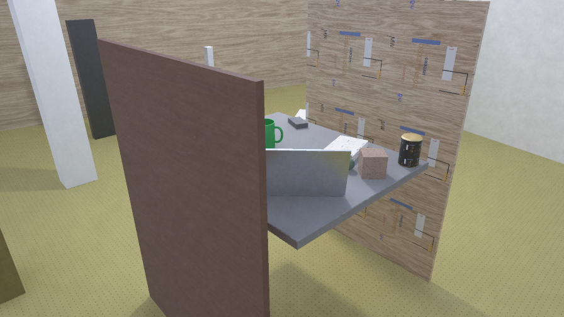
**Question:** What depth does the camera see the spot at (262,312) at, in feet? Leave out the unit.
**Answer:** 3.1

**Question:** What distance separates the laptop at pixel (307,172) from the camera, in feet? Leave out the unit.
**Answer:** 3.6

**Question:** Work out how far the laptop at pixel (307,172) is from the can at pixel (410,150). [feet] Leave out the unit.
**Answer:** 1.5

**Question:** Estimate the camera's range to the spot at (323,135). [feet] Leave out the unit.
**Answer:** 5.4

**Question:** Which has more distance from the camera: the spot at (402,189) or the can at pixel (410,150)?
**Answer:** spot at (402,189)

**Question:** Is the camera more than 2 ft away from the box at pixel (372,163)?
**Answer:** yep

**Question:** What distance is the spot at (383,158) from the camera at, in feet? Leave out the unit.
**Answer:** 4.1

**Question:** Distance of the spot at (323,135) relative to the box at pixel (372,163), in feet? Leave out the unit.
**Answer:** 1.4

